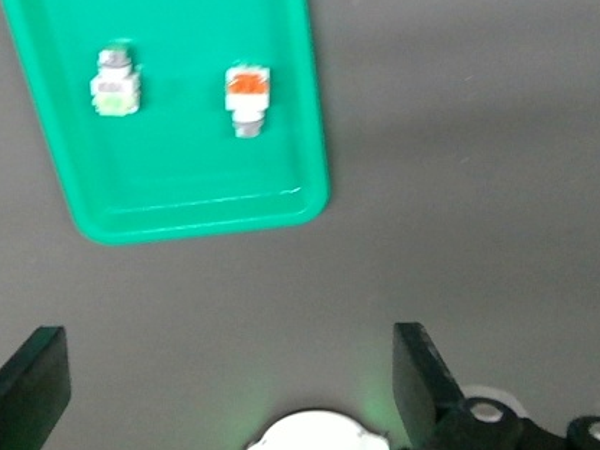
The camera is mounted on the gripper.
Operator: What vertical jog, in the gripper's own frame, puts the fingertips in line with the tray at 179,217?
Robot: down: 4.7 cm
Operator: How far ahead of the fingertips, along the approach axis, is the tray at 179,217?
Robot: 43.0 cm
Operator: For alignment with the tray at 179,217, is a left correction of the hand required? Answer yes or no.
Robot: yes
